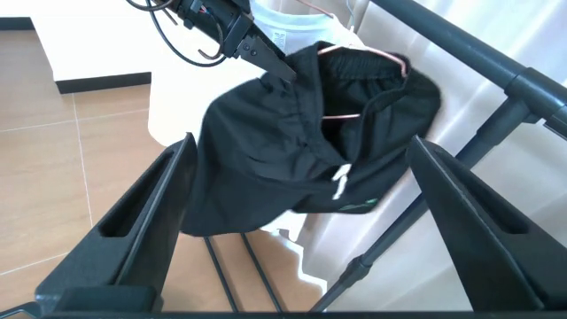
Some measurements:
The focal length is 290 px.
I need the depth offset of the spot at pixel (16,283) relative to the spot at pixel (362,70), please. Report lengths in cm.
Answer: 45.0
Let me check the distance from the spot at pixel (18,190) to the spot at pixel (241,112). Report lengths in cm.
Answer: 123.0
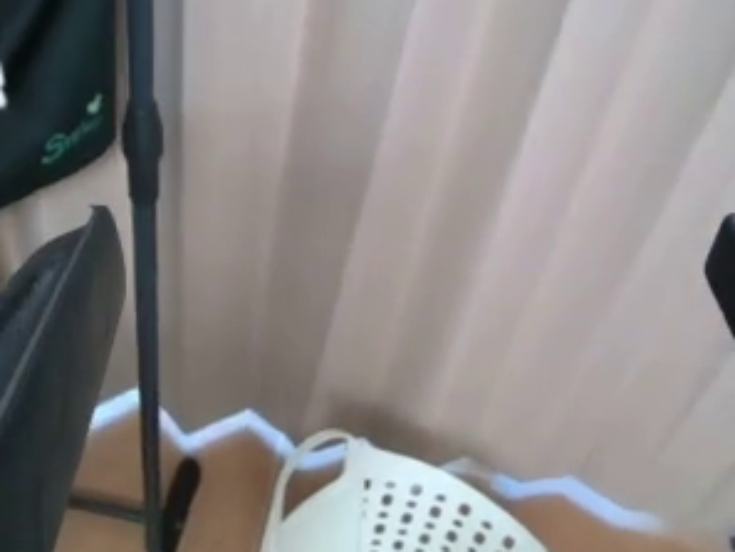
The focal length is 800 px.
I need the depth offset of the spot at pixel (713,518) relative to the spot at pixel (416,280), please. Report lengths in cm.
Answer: 18.0
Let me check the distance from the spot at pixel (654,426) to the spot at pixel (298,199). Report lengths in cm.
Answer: 64.0
